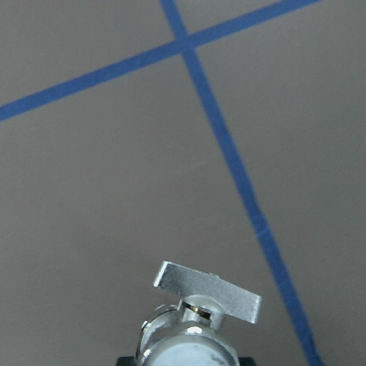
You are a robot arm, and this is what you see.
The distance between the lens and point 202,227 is 233 mm.
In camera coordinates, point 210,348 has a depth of 135 mm.
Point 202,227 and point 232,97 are 91 mm apart.
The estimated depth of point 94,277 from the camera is 225 mm.
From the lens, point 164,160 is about 236 mm away.
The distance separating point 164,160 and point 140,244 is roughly 58 mm.
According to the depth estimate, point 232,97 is 244 mm from the camera.
